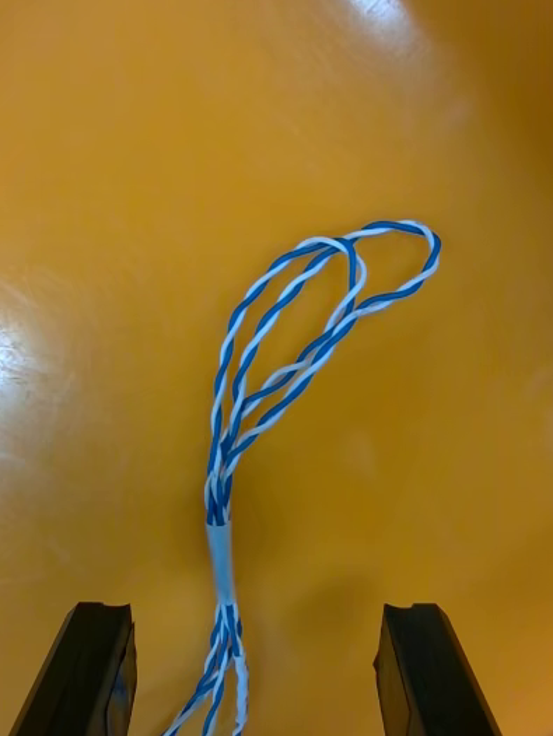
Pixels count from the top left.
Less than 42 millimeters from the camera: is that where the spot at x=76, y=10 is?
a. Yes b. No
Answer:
b.
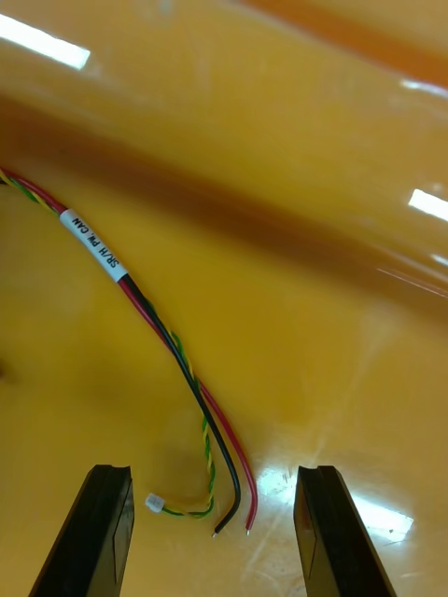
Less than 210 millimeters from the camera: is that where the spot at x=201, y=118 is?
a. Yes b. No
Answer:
a.
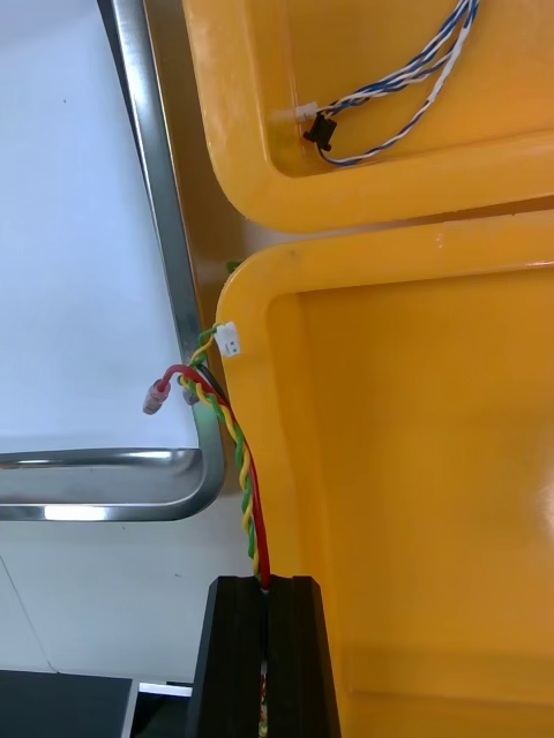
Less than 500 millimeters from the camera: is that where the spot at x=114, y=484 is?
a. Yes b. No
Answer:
a.
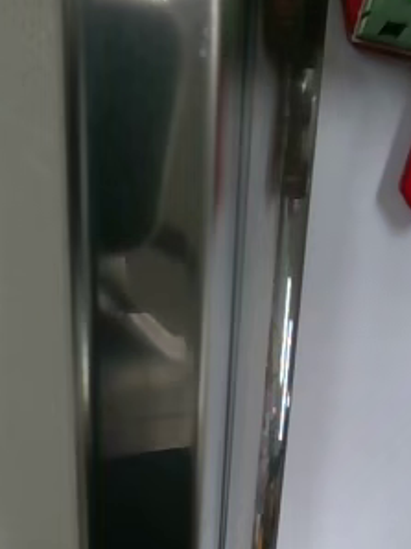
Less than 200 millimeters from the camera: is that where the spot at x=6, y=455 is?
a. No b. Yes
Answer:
b.
